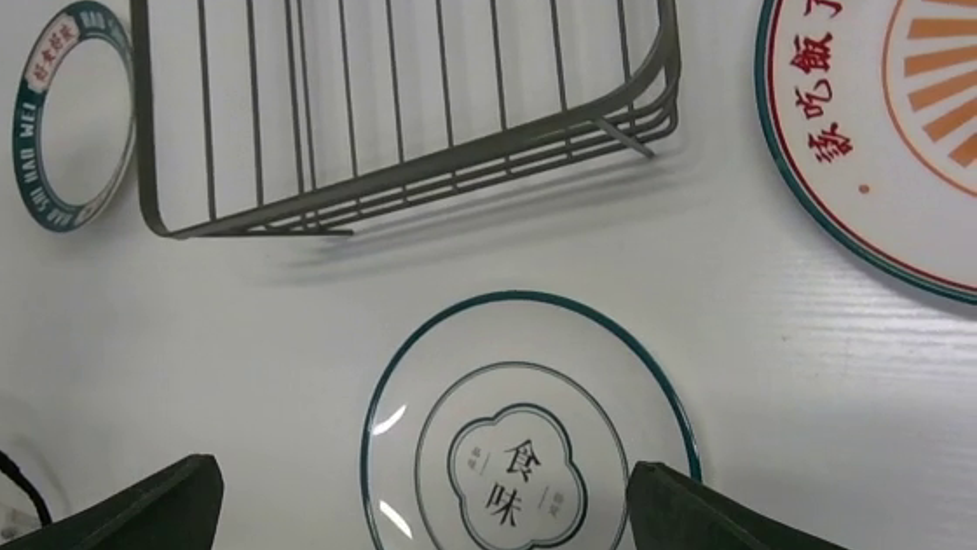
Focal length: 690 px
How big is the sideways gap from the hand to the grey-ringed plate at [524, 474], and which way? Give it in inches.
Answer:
2.0 in to the right
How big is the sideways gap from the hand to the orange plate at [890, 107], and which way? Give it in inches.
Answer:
7.0 in to the right
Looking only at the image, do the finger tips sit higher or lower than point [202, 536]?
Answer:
higher
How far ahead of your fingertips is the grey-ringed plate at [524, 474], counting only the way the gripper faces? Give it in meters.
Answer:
around 0.105 m
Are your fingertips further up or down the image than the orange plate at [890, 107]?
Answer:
down
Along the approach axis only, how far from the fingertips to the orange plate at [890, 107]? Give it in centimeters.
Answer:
around 16.1 cm
